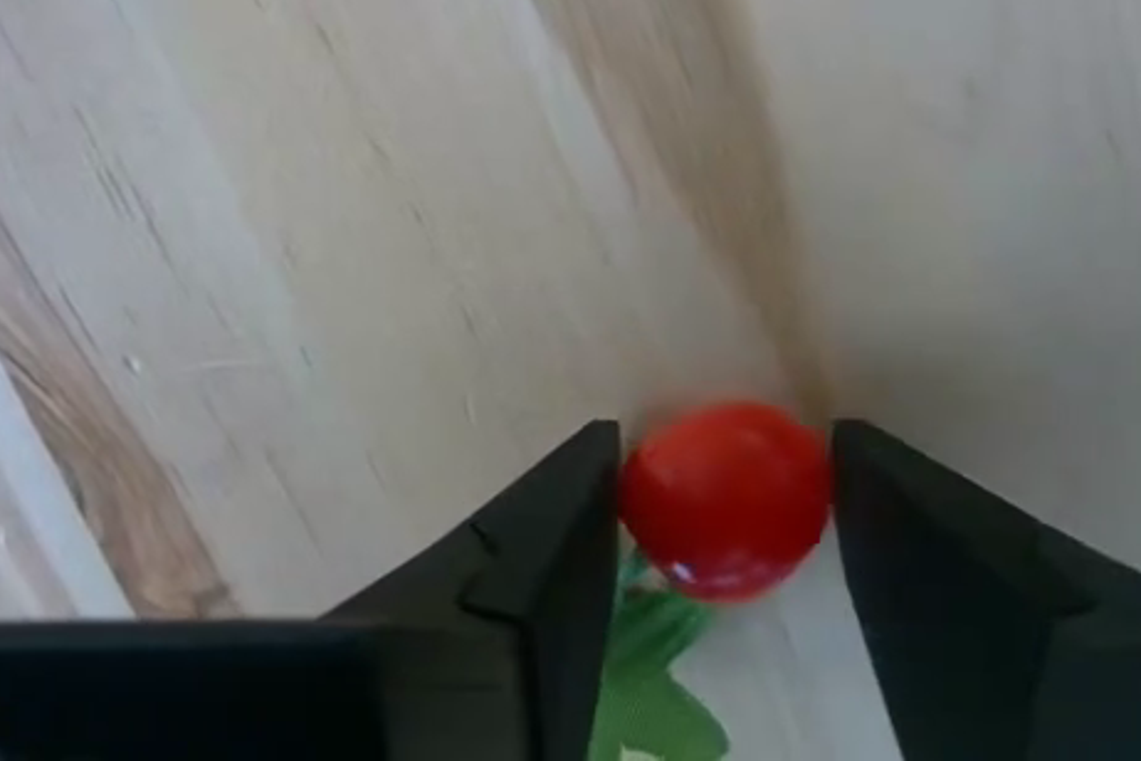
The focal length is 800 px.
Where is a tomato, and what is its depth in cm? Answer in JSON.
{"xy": [724, 480], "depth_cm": 9.4}
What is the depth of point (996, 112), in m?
0.10
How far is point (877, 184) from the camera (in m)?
0.10
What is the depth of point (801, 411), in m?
0.11
